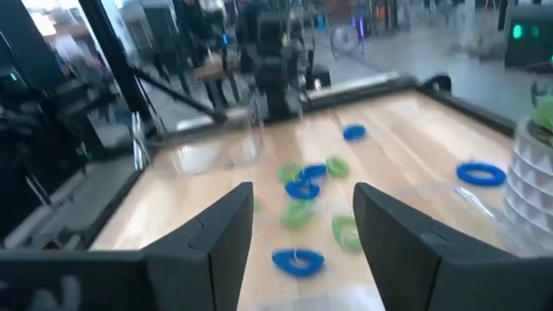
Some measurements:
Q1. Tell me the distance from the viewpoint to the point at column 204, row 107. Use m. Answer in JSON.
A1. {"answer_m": 0.785}

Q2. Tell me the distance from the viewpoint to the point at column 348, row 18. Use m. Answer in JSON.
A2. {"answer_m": 4.262}

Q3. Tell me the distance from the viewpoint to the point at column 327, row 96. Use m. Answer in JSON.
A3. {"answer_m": 0.815}

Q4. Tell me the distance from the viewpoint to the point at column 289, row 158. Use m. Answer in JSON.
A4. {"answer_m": 0.565}

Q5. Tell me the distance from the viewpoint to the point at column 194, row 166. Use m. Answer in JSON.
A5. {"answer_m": 0.630}

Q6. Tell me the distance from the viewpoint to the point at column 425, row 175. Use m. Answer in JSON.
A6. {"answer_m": 0.418}

